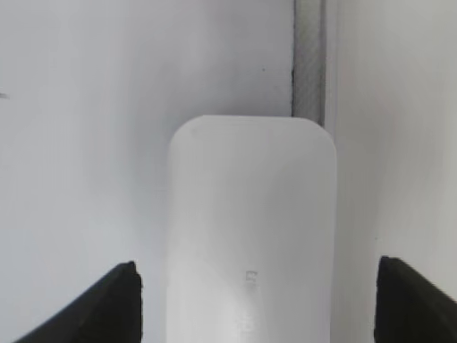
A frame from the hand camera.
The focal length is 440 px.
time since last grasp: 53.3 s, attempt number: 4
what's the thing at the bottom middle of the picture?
it's a plain white object with rounded corners, though it's not clear exactly what it is.
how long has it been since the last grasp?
it's been 53.3 s since the last grasp.
If the end effector travels 2 centimeters straight along where it's pointed, does it stop short of the point at (x=252, y=234)? Write 1 for yes and 0 for no.
1
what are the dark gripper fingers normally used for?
they're used for grabbing and holding things.
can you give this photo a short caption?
white rounded object between dark gripper tips
